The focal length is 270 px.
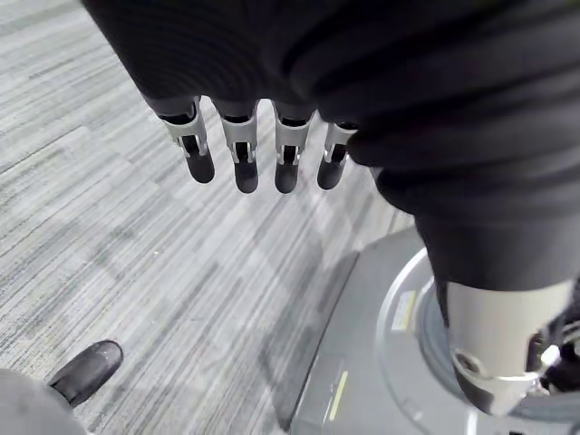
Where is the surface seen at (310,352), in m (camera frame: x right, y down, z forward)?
(0.032, 0.301, 0.652)

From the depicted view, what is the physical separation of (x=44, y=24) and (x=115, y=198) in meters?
0.484

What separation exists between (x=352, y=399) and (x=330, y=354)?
4.62 inches

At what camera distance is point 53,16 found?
2.170ft

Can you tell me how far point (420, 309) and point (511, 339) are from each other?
1.748ft

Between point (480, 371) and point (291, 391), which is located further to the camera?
point (291, 391)

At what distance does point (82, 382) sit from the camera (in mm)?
453

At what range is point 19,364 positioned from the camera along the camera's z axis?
0.434 meters

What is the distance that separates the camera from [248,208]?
0.722 meters

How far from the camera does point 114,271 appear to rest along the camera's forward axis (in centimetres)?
53.9

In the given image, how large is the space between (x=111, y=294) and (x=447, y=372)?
60.5cm

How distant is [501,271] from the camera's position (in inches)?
2.38

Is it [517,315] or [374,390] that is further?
[374,390]

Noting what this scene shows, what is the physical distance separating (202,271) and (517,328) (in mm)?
613

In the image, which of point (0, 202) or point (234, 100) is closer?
point (234, 100)

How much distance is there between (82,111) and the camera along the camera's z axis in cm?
61.8

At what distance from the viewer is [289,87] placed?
0.078 metres

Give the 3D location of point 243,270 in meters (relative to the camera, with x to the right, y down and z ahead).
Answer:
(-0.130, 0.108, 0.661)

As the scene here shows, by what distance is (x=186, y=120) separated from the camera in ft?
0.400

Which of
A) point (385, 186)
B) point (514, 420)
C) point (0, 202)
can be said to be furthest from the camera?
point (0, 202)

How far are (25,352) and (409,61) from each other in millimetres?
653

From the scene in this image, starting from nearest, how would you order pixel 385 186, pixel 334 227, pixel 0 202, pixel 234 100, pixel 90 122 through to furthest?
pixel 385 186, pixel 234 100, pixel 0 202, pixel 90 122, pixel 334 227

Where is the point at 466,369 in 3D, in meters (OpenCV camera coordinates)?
(0.060, 0.051, 0.097)
